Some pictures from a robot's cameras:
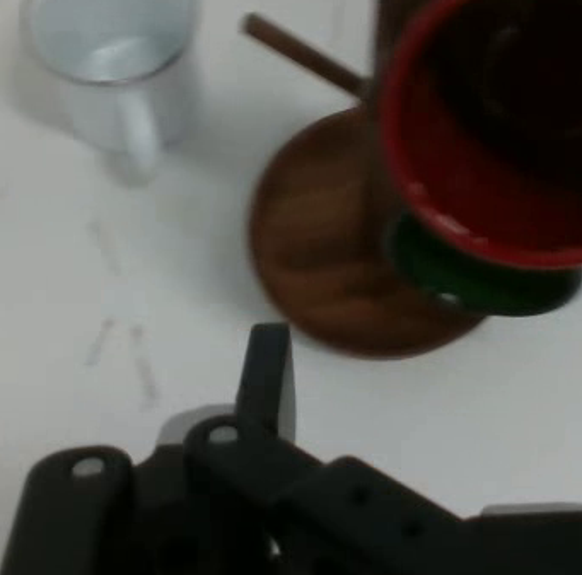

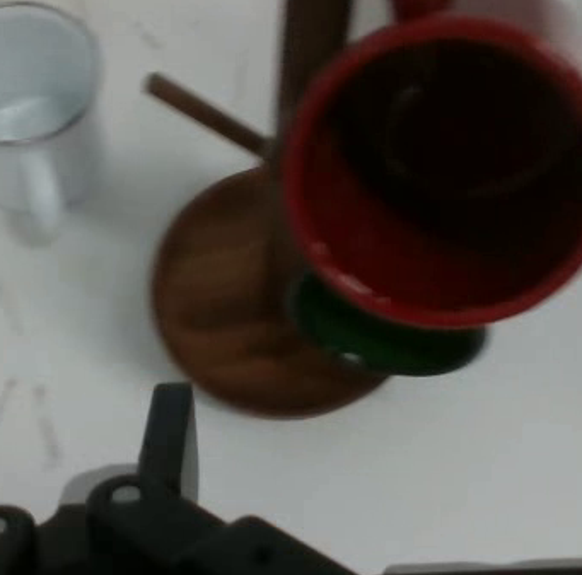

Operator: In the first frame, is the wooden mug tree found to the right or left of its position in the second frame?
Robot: Right.
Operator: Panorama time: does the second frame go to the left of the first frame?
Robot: No.
